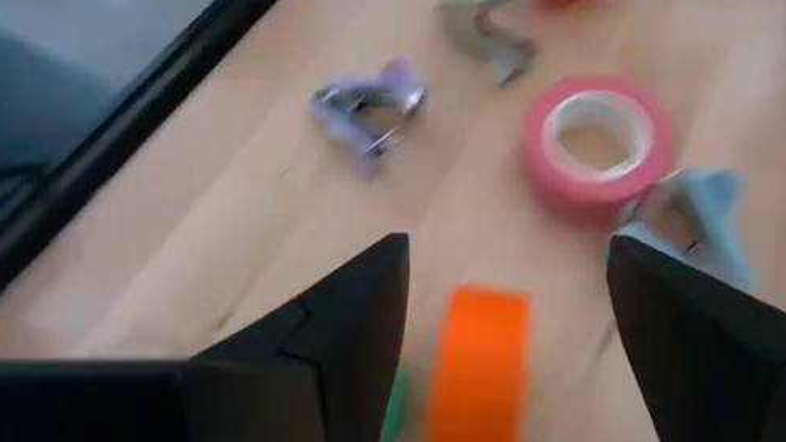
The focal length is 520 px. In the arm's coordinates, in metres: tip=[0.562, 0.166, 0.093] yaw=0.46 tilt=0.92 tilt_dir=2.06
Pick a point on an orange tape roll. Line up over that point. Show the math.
Orange tape roll: at (476, 386)
Where the gripper would land: (508, 320)
Gap right in the image: about -0.009 m
Gap up in the image: about -0.018 m
Image right, in the arm's axes = (cos(yaw), sin(yaw)) = (cos(0.46), sin(0.46)) = (0.896, 0.444)
Image up, in the arm's axes = (-sin(yaw), cos(yaw)) = (-0.444, 0.896)
Move = gap right * image right + gap up * image up = -0.009 * (0.896, 0.444) + (-0.018) * (-0.444, 0.896) = (0.000, -0.020) m
New position = tip + move = (0.562, 0.166) + (0.000, -0.020) = (0.562, 0.146) m
Distance to move = sqrt(0.000^2 + (-0.020)^2) = 0.02000 m
Lined up before moving (within 0.02 m)? 0.02000 >= 0.02, so no
